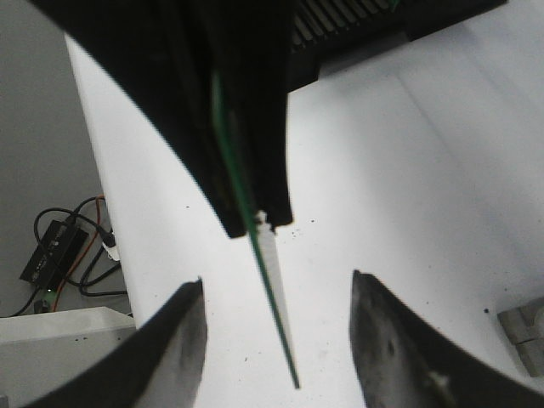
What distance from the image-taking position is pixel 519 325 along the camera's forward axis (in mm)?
243

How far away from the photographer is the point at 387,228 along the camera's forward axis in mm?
291

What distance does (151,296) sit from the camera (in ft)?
0.958

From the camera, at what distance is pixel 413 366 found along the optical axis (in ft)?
0.241

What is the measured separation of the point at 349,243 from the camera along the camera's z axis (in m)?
0.290

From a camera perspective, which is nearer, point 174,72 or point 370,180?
point 174,72

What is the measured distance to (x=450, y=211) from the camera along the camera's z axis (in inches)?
11.41

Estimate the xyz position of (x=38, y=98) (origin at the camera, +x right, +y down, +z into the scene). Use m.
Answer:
(-0.783, -0.327, 1.434)

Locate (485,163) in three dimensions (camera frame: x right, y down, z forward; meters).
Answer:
(0.154, -0.022, 0.301)

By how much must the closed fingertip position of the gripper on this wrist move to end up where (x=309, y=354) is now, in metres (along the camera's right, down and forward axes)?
(0.022, 0.068, 0.146)

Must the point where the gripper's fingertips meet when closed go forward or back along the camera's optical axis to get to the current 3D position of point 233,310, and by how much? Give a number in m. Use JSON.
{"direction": "forward", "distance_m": 0.164}

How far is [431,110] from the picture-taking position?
0.327 meters

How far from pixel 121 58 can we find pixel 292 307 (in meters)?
0.227

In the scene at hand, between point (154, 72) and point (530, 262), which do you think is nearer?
point (154, 72)

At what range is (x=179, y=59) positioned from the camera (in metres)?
0.078

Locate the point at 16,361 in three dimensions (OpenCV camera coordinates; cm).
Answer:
(-31.3, 20.7, 52.2)

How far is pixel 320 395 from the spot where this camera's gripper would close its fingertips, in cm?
16.5

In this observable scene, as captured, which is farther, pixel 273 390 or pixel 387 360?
pixel 273 390

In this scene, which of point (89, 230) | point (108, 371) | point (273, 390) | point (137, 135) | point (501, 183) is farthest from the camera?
point (89, 230)

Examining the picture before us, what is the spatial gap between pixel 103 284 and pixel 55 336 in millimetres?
516

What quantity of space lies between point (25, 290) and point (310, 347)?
111.1 centimetres

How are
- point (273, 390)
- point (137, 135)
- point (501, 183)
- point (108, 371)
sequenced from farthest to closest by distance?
point (137, 135) > point (501, 183) > point (273, 390) > point (108, 371)

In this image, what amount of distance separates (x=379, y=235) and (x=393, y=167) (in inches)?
2.16

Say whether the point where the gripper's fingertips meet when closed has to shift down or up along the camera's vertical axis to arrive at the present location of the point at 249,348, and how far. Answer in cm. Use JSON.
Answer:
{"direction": "down", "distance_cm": 6.6}

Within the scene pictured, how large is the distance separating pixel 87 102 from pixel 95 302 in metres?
0.833

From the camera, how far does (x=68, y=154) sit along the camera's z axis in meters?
1.314

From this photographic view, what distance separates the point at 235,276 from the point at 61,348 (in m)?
0.424
